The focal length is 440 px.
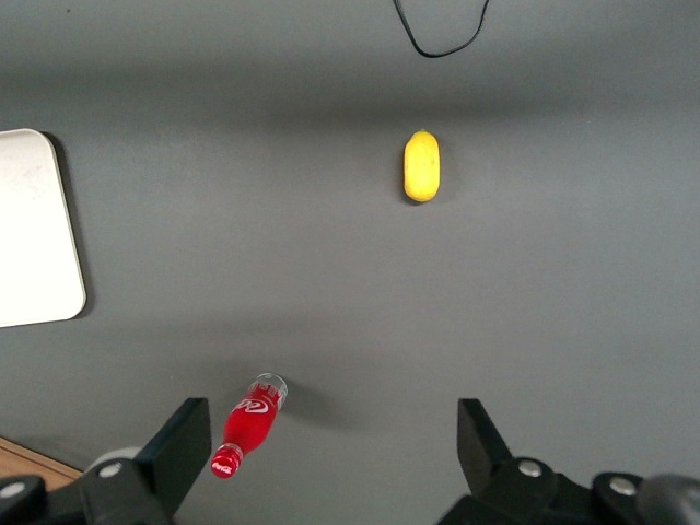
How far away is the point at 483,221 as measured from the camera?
22.17 inches

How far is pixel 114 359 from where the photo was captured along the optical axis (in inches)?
24.19

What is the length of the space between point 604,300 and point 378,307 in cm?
29.8

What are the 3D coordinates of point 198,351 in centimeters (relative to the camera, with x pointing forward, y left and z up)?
(60.7, 22.1, -12.9)

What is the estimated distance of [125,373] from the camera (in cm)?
61.7

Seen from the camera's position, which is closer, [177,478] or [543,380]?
[177,478]

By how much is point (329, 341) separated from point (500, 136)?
350 mm

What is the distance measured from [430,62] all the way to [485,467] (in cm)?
52.1

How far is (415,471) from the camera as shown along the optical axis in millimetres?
624

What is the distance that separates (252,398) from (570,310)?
0.429 metres

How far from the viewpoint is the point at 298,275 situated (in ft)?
1.916

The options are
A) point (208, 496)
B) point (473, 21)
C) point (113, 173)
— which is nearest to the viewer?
point (473, 21)

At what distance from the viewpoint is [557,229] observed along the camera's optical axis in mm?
562

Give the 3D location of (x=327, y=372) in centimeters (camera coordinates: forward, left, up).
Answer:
(60.4, 4.0, -15.8)

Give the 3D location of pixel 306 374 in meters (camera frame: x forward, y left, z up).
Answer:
(0.605, 0.070, -0.161)

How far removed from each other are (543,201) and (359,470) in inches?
17.73

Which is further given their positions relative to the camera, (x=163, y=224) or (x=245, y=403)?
(x=163, y=224)

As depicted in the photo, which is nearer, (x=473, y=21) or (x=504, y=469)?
(x=504, y=469)

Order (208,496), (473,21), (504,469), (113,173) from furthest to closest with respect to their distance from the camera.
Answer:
(208,496) → (113,173) → (473,21) → (504,469)

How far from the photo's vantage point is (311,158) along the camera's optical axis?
0.559m

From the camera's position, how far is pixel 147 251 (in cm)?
58.6

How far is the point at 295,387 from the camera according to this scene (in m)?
0.609

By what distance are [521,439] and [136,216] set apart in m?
0.617
